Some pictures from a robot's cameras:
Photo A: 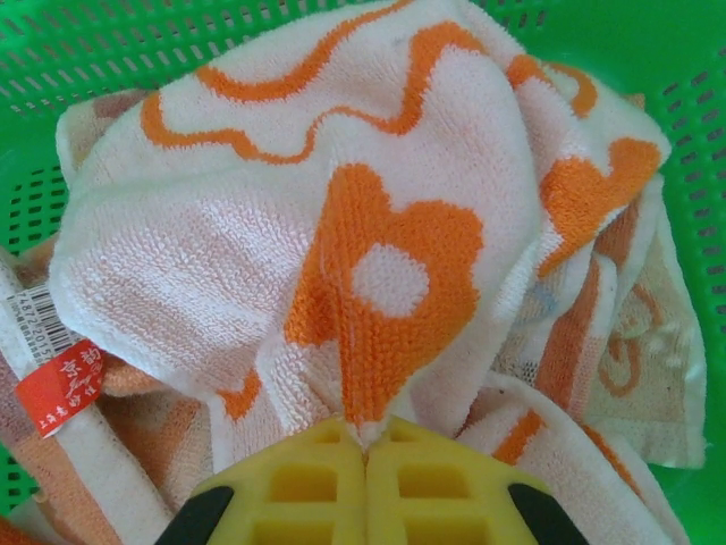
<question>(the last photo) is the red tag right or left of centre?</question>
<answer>Left.</answer>
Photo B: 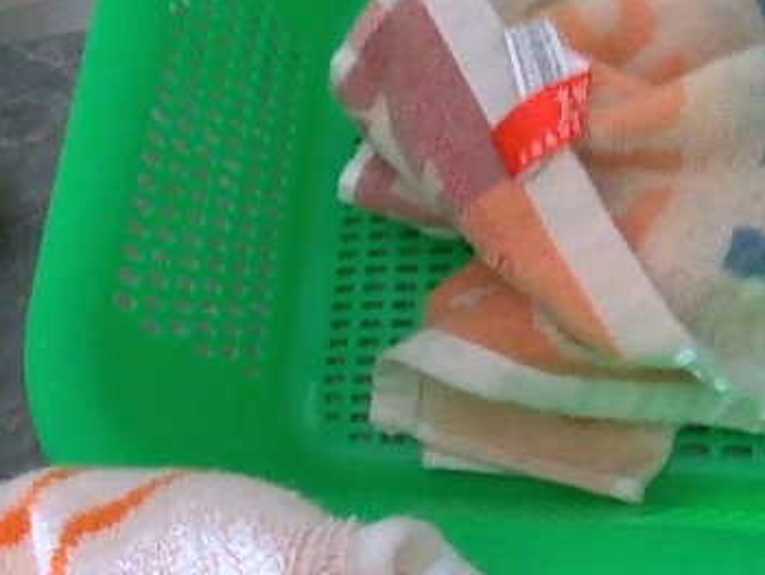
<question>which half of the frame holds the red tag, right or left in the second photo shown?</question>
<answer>Right.</answer>
